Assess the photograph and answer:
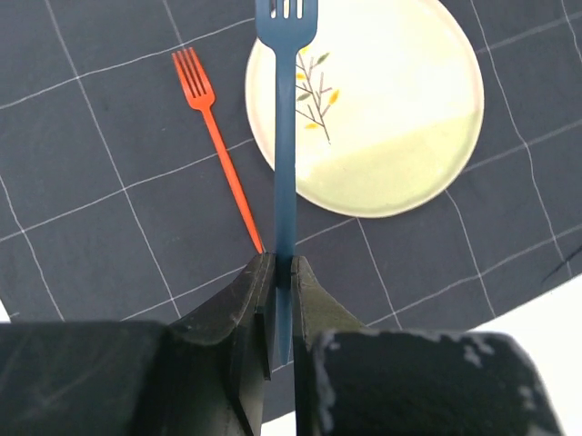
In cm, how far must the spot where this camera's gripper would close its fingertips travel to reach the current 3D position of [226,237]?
16.3

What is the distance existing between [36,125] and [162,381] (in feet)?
1.089

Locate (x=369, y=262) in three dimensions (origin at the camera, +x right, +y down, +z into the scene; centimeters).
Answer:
(6.7, 3.6, 31.9)

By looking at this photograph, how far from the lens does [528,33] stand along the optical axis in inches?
13.09

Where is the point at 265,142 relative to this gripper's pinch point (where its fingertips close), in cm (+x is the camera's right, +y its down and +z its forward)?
(-2.0, -8.3, 14.9)

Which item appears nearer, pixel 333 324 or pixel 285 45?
pixel 333 324

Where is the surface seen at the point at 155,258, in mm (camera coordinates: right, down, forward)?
(-116, 31, 295)

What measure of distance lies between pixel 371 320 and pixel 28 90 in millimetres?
346

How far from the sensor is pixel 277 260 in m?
0.132

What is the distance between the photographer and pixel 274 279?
0.114 m

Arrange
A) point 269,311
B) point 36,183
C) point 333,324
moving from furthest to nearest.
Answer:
point 36,183, point 269,311, point 333,324

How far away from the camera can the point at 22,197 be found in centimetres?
28.4

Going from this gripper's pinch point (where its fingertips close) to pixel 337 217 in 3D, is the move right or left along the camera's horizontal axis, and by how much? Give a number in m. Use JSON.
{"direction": "right", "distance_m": 0.042}

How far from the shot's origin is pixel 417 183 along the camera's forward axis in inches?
12.46

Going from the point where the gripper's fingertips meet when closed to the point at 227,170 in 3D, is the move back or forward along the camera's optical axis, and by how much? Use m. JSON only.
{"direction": "forward", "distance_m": 0.150}

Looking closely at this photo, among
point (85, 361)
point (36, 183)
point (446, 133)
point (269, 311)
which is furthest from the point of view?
point (446, 133)

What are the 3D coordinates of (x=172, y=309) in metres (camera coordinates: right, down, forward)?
(-0.103, 0.074, 0.299)

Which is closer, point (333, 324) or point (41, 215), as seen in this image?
point (333, 324)

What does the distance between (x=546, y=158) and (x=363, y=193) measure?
0.612 feet

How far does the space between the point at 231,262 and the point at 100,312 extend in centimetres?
11.5

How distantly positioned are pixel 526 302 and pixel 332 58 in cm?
29.1

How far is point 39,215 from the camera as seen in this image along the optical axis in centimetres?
28.5

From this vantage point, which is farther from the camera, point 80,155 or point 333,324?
point 80,155

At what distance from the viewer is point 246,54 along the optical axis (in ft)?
0.994

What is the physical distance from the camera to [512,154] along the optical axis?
0.332m

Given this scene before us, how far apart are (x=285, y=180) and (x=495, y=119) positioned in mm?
284

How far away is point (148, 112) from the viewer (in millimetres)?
293
